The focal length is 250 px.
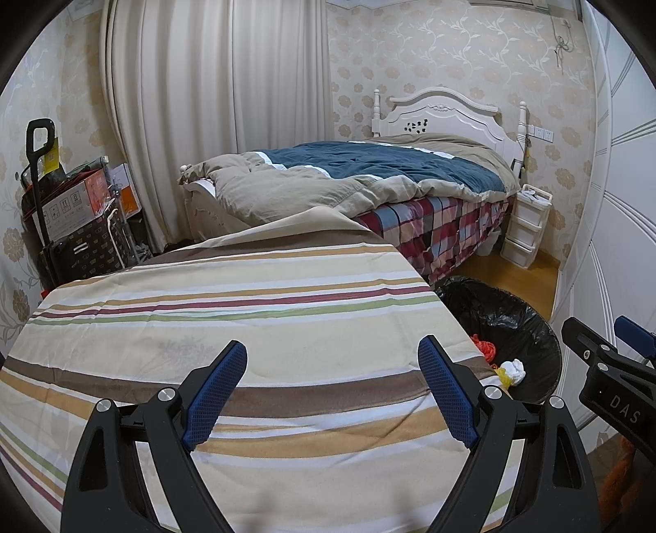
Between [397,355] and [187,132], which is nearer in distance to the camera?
[397,355]

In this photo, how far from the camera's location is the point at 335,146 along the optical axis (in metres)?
1.600

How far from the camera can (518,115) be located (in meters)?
1.248

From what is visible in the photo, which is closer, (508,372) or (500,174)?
(508,372)

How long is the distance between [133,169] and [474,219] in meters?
2.133

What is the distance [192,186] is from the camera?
3.502 feet

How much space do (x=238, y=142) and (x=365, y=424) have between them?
2059 millimetres

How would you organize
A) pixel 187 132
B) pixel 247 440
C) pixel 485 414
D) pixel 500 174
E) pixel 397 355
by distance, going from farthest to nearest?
pixel 187 132 > pixel 500 174 > pixel 397 355 > pixel 247 440 > pixel 485 414

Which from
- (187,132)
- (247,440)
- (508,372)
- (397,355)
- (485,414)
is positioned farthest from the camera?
(187,132)

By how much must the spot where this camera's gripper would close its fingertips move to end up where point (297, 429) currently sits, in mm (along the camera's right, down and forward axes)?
(-25, 84, 37)

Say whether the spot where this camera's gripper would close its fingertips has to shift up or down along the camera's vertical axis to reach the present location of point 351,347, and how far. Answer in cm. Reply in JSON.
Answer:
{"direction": "down", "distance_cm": 3.5}

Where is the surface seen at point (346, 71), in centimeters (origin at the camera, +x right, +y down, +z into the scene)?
(18.4, -219.3, 204.6)

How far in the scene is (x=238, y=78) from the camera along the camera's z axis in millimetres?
1426

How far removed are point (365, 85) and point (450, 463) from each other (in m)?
2.956

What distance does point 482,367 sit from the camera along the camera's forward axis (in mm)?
201

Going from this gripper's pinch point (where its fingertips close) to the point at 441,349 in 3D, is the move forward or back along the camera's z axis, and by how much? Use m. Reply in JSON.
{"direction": "back", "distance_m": 0.033}

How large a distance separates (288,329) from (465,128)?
7.363 feet

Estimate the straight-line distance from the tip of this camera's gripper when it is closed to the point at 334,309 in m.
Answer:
0.152

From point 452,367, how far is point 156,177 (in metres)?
2.034

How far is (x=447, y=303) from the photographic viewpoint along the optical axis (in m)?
0.427

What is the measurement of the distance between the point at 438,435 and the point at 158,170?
2.052 metres

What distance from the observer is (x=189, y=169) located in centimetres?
116.6

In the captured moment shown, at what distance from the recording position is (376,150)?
1464 mm

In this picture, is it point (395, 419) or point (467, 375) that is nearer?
point (467, 375)

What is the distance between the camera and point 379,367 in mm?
215

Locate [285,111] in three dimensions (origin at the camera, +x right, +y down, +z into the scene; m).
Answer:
(-0.391, -1.476, 1.893)

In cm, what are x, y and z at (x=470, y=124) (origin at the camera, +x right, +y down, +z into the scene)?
(118.4, -126.5, 159.0)
